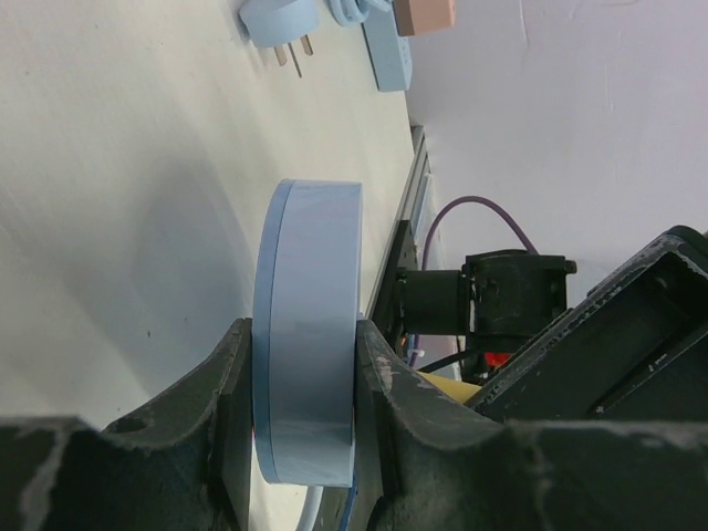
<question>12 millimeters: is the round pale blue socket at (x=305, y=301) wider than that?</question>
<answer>yes</answer>
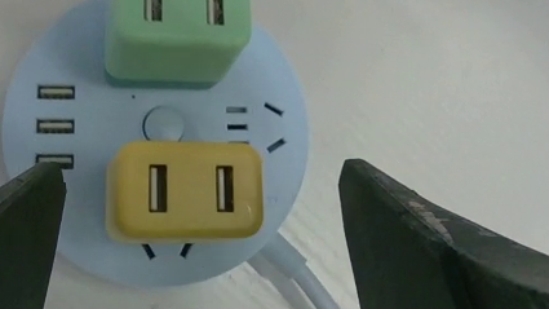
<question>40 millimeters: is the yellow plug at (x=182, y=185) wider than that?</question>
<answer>no</answer>
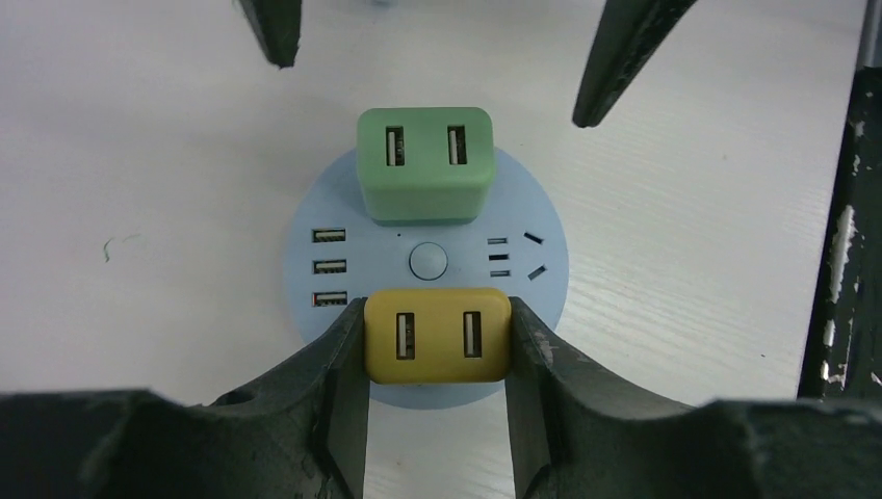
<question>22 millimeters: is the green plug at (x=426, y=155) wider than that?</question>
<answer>yes</answer>
